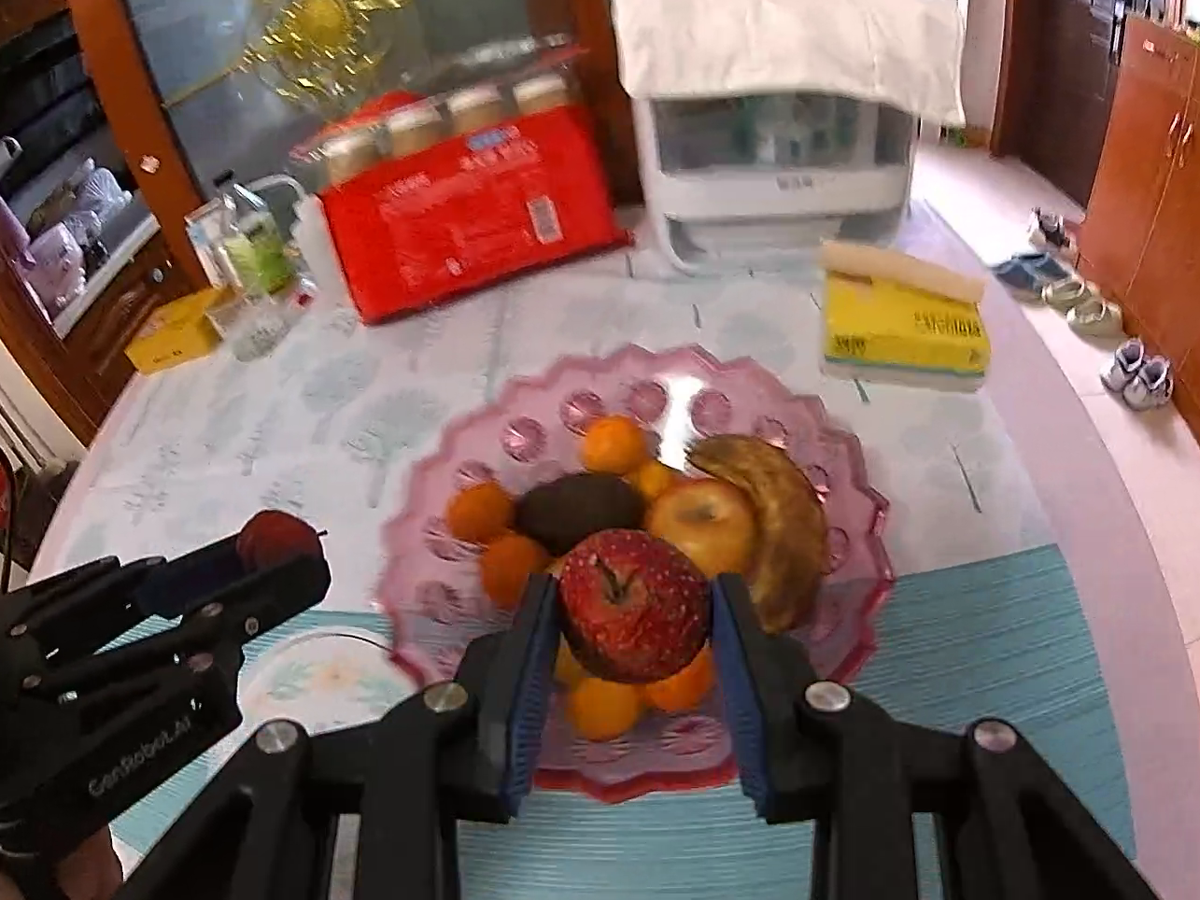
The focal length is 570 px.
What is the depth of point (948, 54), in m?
0.34
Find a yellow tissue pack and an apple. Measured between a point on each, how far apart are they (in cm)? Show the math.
Yellow tissue pack: pixel (877, 325), depth ≈ 39.5 cm
Apple: pixel (706, 519), depth ≈ 29.8 cm
Offset in the image plane ≈ 19.3 cm
Depth offset = 39.5 − 29.8 = 9.7 cm
Distance = √(offset in the image plane² + depth offset²) = √(19.3² + 9.7²) = 21.6 cm
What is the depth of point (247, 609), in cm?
13.0
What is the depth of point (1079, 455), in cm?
35.0
